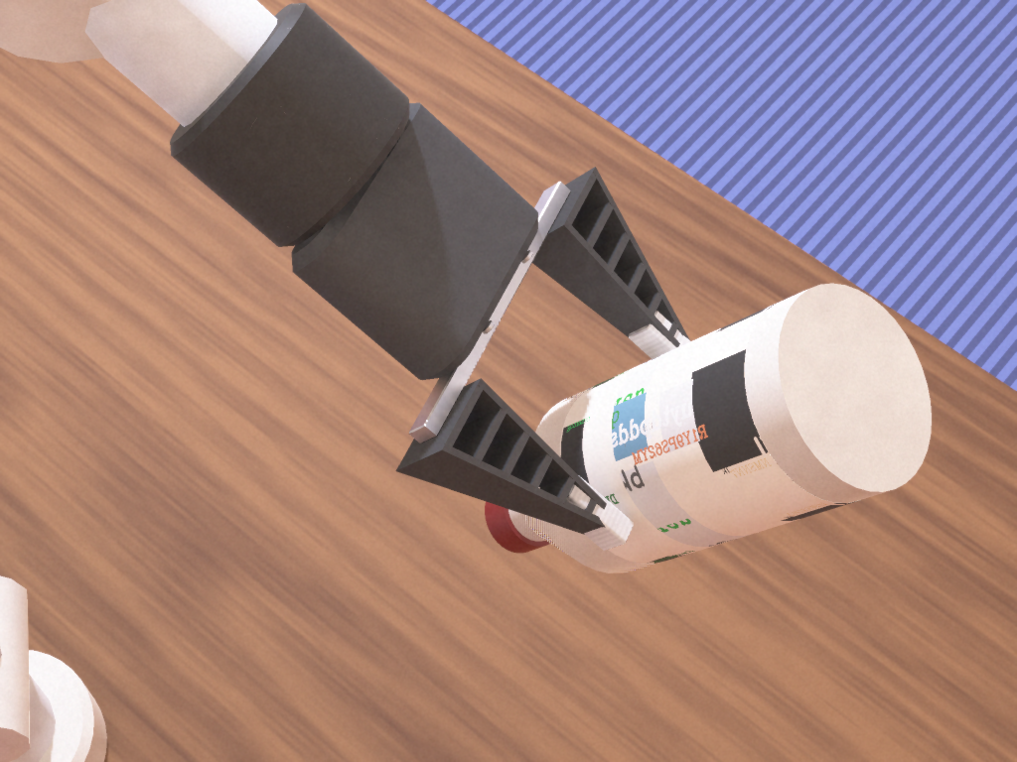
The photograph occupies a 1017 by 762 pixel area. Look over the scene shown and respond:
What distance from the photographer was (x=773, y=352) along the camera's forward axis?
529 mm

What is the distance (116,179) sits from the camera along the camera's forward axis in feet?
3.12

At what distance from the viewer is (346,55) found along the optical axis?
0.54 meters

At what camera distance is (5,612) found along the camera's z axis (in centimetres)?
69.3

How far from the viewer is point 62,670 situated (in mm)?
777

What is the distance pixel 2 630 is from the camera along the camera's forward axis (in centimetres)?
68.8

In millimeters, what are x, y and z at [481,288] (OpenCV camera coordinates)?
(-9, -31, 568)

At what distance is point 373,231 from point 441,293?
3.0 cm

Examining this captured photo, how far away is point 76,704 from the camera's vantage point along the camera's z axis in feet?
2.52

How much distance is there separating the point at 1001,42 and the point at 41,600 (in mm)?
1549

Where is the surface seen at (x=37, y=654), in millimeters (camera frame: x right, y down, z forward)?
(-215, 125, 782)

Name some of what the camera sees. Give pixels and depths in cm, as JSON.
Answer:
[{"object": "bottle", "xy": [740, 431], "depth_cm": 53.9}]

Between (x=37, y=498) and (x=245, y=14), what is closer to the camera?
(x=245, y=14)

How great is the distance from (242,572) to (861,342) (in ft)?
1.27

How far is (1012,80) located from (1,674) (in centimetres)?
162.5

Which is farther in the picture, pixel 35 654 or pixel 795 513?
pixel 35 654

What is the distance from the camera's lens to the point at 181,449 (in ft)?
2.85

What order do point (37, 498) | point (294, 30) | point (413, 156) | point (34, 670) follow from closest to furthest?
point (294, 30), point (413, 156), point (34, 670), point (37, 498)
